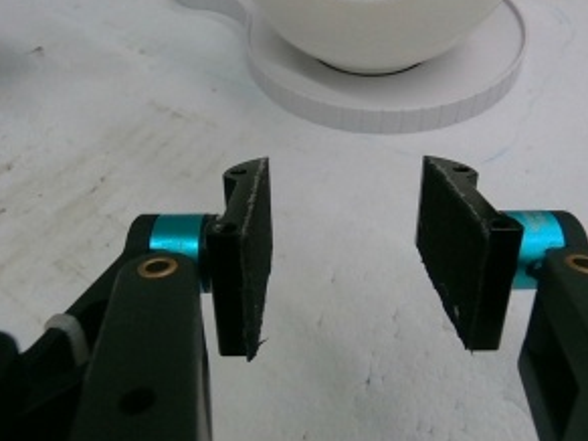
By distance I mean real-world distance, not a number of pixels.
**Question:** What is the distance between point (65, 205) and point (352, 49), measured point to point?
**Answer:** about 15.4 centimeters

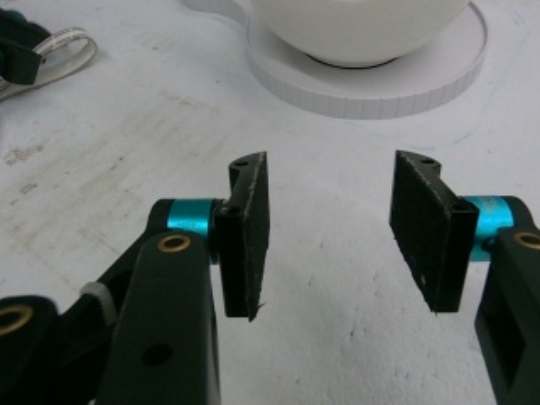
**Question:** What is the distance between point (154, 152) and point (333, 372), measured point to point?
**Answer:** about 15.3 centimeters

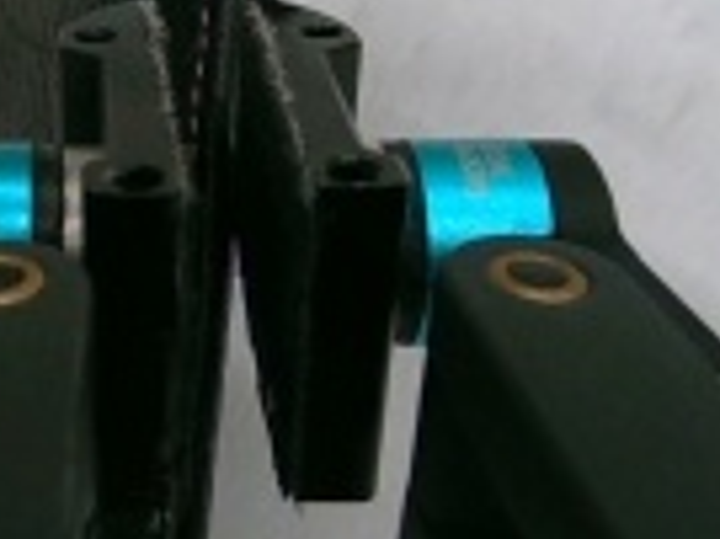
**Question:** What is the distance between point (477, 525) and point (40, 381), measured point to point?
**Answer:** about 3.0 centimeters

